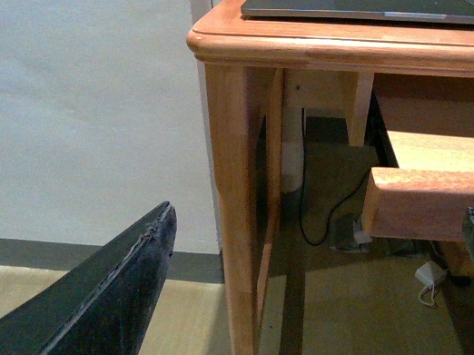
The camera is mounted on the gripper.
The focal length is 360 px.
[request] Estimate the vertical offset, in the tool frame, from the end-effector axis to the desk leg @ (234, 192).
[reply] down: 6.8 in
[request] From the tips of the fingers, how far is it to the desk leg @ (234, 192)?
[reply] 11.8 in
